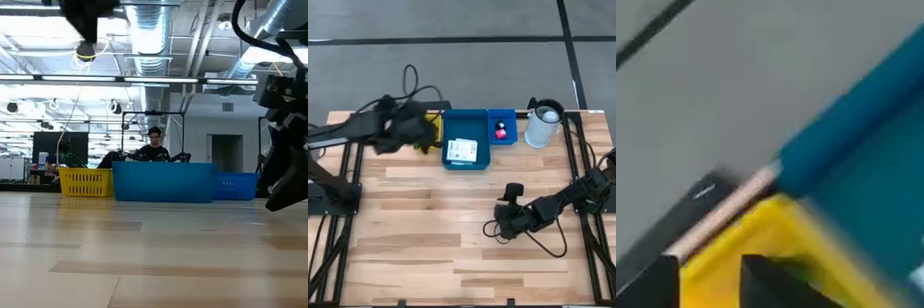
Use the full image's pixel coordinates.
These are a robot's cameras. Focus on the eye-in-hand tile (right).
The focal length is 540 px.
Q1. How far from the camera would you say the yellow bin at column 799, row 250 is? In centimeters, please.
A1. 43.1 cm

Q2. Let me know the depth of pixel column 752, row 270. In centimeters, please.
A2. 9.7 cm

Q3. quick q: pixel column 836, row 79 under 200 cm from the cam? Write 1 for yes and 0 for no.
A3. 1

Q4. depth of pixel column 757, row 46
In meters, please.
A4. 1.743 m

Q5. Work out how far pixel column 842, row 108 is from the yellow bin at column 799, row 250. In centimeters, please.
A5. 11.4 cm

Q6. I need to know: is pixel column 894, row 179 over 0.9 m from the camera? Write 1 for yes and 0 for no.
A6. 0

